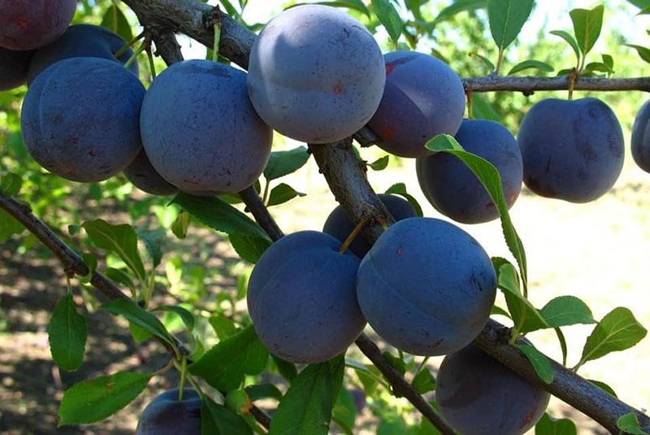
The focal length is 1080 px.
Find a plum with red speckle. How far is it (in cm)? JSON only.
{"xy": [316, 73], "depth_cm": 34.5}
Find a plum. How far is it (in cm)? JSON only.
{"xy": [426, 287], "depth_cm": 35.3}
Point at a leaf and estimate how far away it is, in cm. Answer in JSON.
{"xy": [491, 189], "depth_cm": 36.3}
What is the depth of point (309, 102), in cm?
34.6
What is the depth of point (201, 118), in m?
0.35
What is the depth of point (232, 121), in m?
0.36
